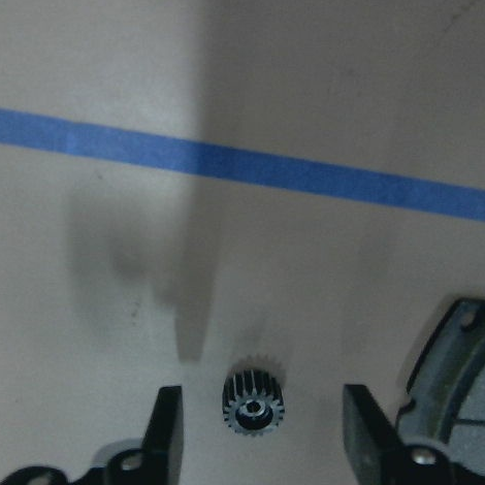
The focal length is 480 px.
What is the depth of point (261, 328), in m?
0.166
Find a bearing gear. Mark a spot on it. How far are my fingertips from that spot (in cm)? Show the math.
Where the fingertips would meet: at (261, 410), depth ≈ 16.0 cm
Bearing gear: at (253, 399), depth ≈ 16.6 cm
Forward = object depth - fingertip depth = 16.6 - 16.0 = 0.6 cm
Right of the fingertips ≈ -0.3 cm
Down from the fingertips ≈ -0.2 cm
Straight-line distance = √(forward² + right² + down²) = √(0.6² + (-0.3)² + (-0.2)²) = 0.7 cm
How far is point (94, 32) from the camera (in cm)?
12.8
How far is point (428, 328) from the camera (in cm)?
16.8
